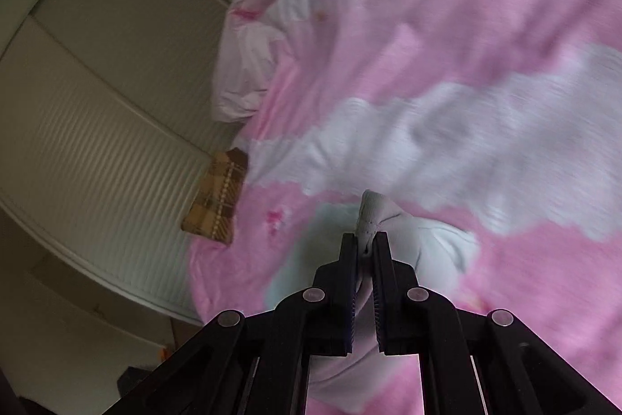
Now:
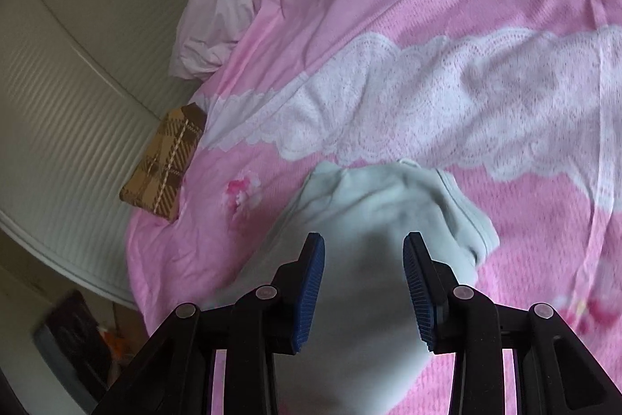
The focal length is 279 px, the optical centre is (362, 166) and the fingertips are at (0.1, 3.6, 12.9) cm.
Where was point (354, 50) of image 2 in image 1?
[342, 112]
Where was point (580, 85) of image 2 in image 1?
[489, 130]
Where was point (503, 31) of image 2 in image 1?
[439, 89]
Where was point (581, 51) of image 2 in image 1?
[486, 104]
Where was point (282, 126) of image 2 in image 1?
[301, 170]
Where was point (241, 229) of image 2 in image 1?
[279, 249]
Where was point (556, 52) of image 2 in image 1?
[468, 109]
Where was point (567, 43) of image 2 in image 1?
[477, 97]
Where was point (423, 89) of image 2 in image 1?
[386, 143]
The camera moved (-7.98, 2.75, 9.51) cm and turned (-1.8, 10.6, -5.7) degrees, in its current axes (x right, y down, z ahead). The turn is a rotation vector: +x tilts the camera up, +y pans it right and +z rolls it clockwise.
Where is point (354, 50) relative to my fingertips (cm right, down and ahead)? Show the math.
Match in image 1: (342, 112)
Lens distortion: small
With the camera's turn undone = (342, 112) rotated by (1.8, -10.6, 5.7) degrees = (295, 97)
Shift in x = 295 - 354 = -59 px
Pixels from centre = 295 - 362 = -67 px
Depth = (focal length * move right - pixels from centre * move ahead) / shift = (279 * (-7.98) - (-67) * 9.51) / (-59) = (-2226.42 - (-637.17)) / (-59) = -1589.25 / (-59) = 26.9 cm
Right of the camera: about -0.8 cm
Down from the camera: about -11.8 cm
From the fingertips = (right, down, depth) - fingertips = (-0.8, -11.8, 26.9) - (0.1, 3.6, 12.9) = (-0.9, -15.4, 14.0) cm
Would closing now pinch that exact spot? no
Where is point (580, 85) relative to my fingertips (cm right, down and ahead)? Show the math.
Match in image 1: (489, 130)
Lens distortion: too large to triangulate
Depth by eye: about 14.2 cm
Right of the camera: about 15.1 cm
Down from the camera: about -5.6 cm
From the fingertips = (right, down, depth) - fingertips = (15.1, -5.6, 14.2) - (0.1, 3.6, 12.9) = (15.0, -9.2, 1.3) cm
Would closing now pinch that exact spot? no
